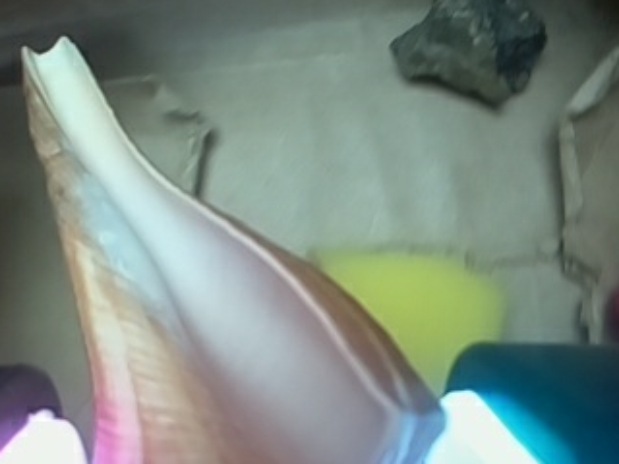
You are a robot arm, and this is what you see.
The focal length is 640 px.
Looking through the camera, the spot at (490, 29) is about 16.8 centimetres away.
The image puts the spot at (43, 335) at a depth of 17.9 centimetres.
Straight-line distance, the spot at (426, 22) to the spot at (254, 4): 5.0 centimetres.
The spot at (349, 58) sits 19.0 centimetres from the camera.
